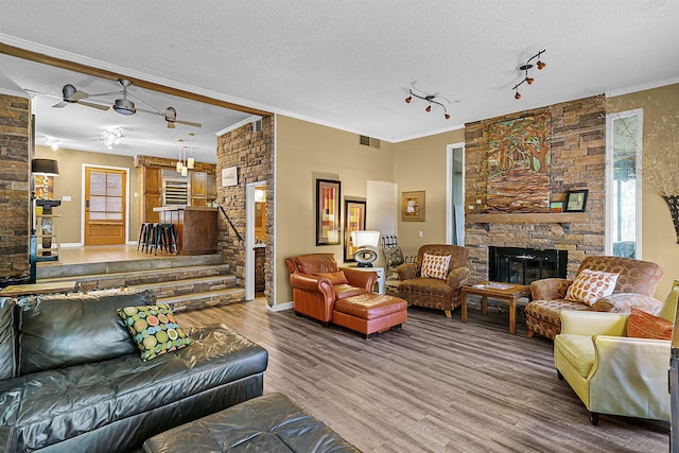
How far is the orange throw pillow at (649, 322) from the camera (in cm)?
253.7
